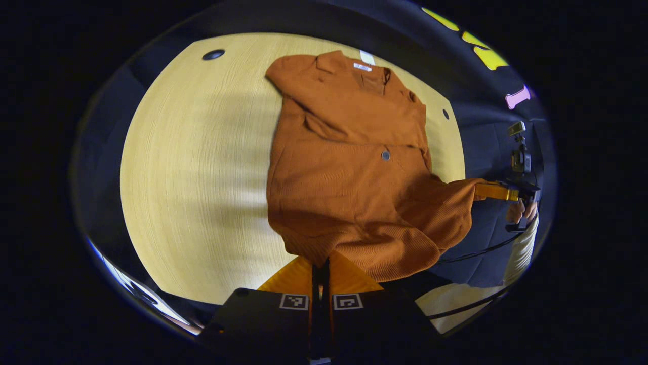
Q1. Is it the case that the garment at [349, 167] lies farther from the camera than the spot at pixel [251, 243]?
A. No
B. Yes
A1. B

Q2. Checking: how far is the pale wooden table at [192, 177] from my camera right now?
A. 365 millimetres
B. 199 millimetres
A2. B

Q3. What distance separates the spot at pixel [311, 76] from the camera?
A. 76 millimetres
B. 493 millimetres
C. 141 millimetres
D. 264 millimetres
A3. D

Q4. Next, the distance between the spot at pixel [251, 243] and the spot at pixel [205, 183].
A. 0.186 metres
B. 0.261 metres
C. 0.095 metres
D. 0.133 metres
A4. D

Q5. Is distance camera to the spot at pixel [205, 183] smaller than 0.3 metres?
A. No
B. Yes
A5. B

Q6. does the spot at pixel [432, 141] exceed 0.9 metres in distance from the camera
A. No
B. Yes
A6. A

